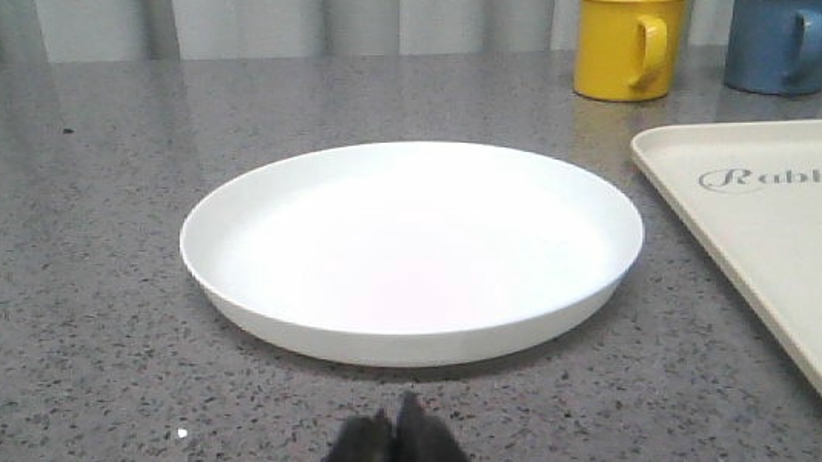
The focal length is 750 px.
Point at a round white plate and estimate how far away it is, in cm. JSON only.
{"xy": [411, 244], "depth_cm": 33.4}
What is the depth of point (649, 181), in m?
0.40
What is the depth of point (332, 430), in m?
0.22
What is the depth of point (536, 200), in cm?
35.6
